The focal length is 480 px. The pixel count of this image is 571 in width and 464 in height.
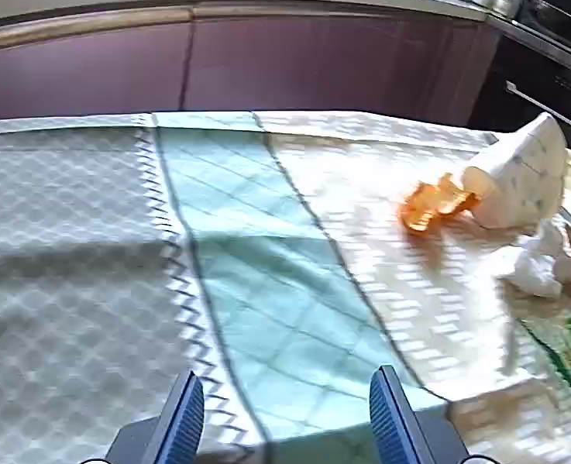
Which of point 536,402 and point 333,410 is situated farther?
point 536,402

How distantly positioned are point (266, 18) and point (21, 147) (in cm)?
55.2

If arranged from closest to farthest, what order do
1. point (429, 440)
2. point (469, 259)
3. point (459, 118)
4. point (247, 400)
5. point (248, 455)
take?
point (429, 440) < point (248, 455) < point (247, 400) < point (469, 259) < point (459, 118)

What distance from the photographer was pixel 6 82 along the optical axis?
0.44 meters

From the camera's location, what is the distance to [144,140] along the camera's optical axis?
323 millimetres

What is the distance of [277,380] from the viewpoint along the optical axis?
0.19 m

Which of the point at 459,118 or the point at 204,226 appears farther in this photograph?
the point at 459,118

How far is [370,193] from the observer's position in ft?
1.12

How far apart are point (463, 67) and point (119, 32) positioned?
4.838ft

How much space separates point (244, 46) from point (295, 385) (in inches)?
25.58

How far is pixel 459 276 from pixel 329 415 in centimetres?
14.9

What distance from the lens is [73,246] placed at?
22.3cm

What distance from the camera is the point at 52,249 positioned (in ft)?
0.71

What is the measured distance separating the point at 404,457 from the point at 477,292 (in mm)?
217

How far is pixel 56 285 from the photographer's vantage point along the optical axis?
0.20 metres

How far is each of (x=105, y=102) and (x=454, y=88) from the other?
147.8 cm

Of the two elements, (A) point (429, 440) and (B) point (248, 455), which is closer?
(A) point (429, 440)

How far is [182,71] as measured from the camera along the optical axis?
65.7 centimetres

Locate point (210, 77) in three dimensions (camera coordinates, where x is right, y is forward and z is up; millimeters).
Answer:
(-115, 708, 239)

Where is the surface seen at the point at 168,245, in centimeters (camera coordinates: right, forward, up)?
(-6.0, 24.0, -0.7)

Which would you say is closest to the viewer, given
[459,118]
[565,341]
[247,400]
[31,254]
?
[247,400]

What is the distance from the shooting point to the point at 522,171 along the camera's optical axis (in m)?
0.32

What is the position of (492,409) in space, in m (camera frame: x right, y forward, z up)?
(0.099, 0.201, -0.083)
